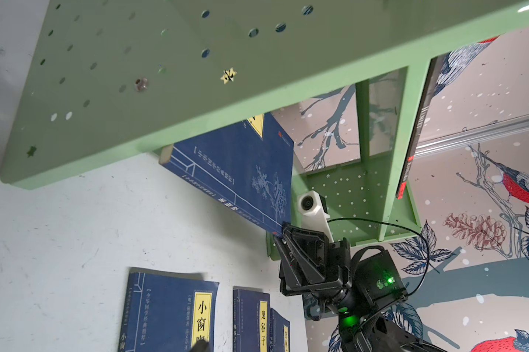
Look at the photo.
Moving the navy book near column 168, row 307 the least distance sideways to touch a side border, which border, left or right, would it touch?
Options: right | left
left
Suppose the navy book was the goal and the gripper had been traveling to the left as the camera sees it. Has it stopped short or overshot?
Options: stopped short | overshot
stopped short
